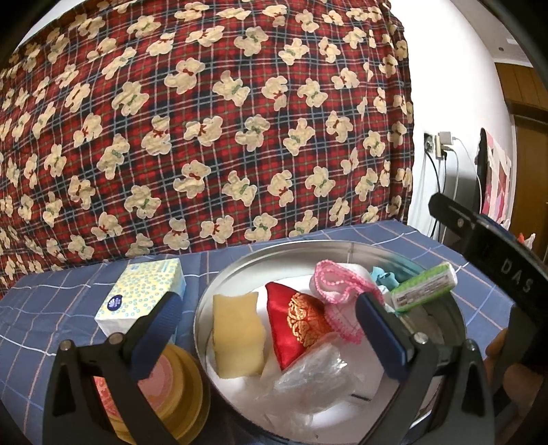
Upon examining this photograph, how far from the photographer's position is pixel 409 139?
461mm

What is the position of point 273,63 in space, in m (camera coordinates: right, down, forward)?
(0.012, -0.358, 0.332)

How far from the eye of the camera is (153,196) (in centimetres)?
35.8

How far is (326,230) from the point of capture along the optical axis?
507 mm

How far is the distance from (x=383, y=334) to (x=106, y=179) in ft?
1.489

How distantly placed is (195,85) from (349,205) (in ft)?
1.493

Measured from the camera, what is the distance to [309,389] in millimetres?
107

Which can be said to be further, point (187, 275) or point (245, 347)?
point (187, 275)

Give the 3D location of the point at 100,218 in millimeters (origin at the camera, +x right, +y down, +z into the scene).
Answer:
(-345, -32, 328)

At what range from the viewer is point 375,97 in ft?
1.402

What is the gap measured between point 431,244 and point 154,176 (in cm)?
62.5

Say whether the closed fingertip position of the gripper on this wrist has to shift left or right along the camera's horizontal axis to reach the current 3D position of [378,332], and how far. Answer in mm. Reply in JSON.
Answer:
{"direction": "right", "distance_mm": 49}

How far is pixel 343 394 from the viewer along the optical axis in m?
0.103

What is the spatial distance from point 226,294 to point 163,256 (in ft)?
0.815

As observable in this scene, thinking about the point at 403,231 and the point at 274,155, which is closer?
the point at 274,155

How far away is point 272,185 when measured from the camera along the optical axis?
442 millimetres

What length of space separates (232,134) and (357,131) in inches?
11.82

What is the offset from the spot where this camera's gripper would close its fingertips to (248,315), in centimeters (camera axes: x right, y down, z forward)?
(-1.5, 3.2, 3.2)

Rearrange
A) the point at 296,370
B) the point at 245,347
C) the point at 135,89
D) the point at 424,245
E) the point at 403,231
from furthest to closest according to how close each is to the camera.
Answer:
1. the point at 403,231
2. the point at 424,245
3. the point at 135,89
4. the point at 245,347
5. the point at 296,370

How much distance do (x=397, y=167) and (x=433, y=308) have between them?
457 mm

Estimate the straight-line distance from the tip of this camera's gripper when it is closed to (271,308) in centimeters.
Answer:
4.0

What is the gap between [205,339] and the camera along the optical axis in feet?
0.513

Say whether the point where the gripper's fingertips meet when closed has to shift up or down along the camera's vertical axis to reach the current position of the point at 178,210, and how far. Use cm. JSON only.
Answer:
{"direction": "up", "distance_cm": 8.3}

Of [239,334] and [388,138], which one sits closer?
[239,334]

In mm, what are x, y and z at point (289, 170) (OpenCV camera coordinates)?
(48, -138, 440)

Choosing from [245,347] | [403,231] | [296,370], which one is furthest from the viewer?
[403,231]

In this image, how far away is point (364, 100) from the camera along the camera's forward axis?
0.403m
